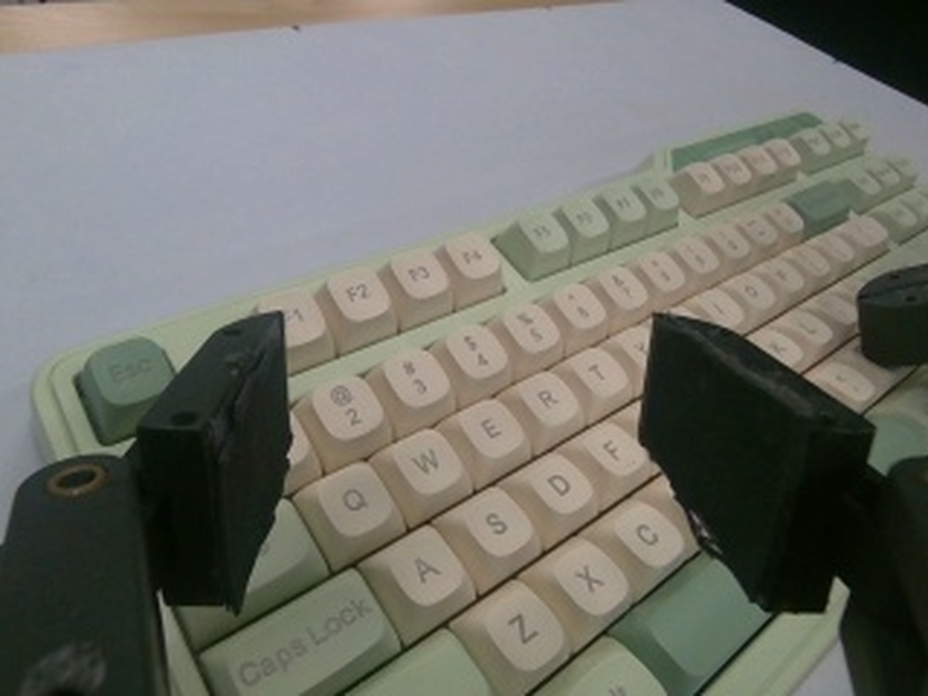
- depth from camera for the keyboard
Spell it out.
- one hundred twenty-six millimetres
- To pick up the key at [419, 578], how wide is it across? Spell it out.
- sixteen millimetres
- How far away from the viewer does the key at [419, 578] sit? Spell it out.
- one hundred twenty millimetres
